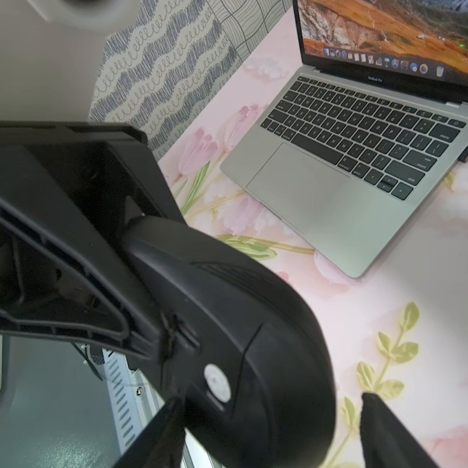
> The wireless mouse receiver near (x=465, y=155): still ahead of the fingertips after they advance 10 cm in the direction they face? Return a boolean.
True
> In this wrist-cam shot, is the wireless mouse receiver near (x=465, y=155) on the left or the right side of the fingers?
Right.
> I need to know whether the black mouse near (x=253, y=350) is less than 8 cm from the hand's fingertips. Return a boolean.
True
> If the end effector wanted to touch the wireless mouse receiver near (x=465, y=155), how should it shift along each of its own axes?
19.3 cm to the right, 2.7 cm up, 24.2 cm forward.
